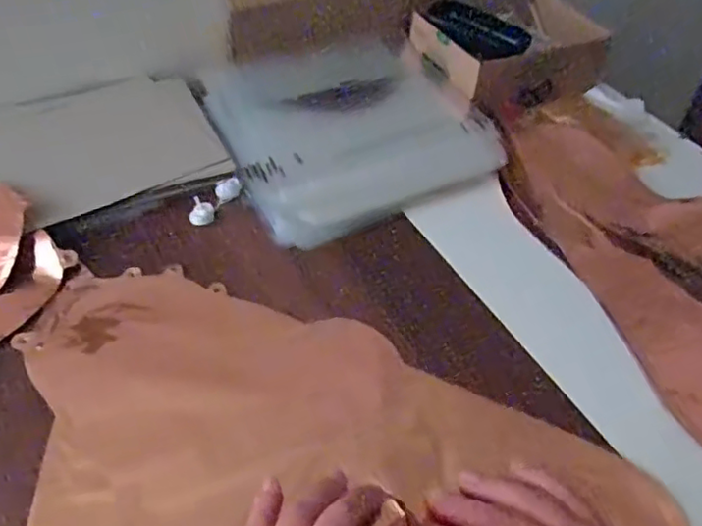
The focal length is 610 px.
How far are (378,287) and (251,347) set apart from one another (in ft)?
0.360

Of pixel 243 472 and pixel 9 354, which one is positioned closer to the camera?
pixel 243 472

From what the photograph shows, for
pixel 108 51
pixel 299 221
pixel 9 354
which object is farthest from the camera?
pixel 108 51

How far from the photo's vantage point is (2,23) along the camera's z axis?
1.801ft

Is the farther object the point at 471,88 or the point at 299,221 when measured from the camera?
the point at 471,88

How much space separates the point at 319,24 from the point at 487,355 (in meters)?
0.381

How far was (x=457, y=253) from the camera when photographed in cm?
52.3

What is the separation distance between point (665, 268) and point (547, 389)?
0.596ft

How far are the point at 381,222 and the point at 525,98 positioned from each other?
24.2 cm

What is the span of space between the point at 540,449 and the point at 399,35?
45.4 centimetres

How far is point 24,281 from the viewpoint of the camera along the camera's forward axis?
45.3 centimetres

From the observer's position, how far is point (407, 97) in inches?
24.01

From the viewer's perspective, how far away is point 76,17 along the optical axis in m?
0.577

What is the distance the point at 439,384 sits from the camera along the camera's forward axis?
41.9 centimetres

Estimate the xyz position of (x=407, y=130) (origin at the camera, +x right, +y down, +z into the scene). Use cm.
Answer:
(5.3, -12.5, 57.5)

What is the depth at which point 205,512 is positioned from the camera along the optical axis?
34.8 centimetres

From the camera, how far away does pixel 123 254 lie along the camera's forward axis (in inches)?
19.01

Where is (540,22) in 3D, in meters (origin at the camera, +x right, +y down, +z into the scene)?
(0.217, -0.276, 0.701)

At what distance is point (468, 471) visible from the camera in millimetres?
373

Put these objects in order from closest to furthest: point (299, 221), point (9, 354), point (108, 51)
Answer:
point (9, 354) → point (299, 221) → point (108, 51)

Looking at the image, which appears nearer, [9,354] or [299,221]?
[9,354]

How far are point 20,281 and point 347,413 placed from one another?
26.1cm

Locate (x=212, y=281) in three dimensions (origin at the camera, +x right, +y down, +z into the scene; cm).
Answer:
(-10.6, 1.4, 47.0)
